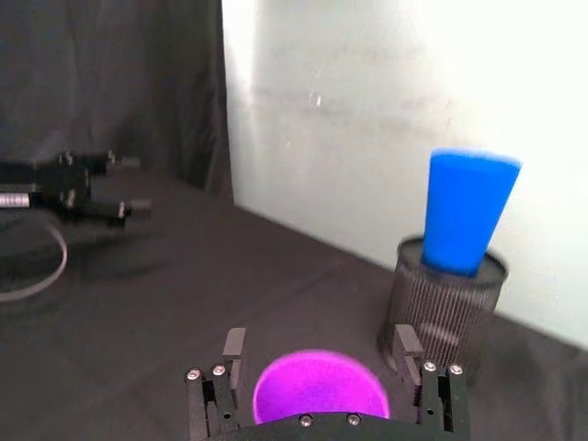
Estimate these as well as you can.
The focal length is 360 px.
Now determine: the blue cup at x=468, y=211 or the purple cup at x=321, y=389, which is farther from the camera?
the blue cup
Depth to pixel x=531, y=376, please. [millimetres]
309 mm
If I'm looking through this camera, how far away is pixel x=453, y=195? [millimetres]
256 mm
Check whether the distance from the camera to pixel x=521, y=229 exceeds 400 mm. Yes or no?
yes
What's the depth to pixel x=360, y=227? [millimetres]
863 mm
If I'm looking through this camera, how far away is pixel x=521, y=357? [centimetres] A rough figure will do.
33 cm
